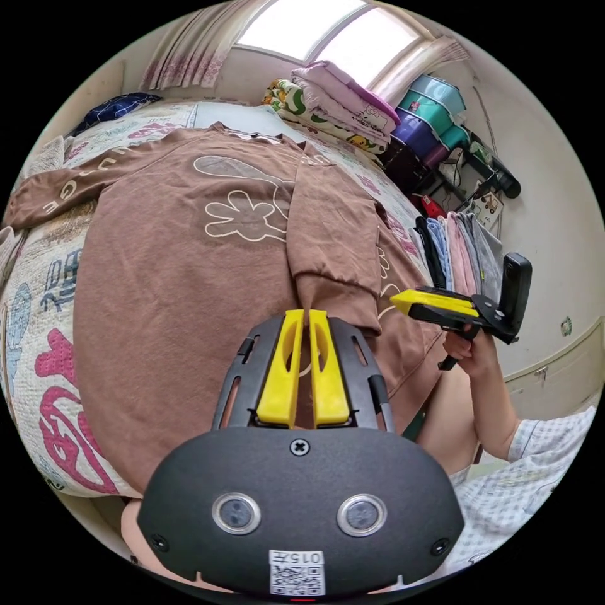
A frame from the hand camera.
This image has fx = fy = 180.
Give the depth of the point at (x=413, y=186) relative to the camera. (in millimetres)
It's about 1968 millimetres away.
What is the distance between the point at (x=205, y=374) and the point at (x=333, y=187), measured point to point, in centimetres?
My estimate is 60.5 centimetres.
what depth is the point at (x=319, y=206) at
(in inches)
Its depth is about 15.6 inches.
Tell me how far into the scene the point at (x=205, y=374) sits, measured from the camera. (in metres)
0.180 metres, roughly.
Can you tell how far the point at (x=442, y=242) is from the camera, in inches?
I'd say 25.9 inches.
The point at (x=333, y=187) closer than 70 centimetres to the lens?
Yes
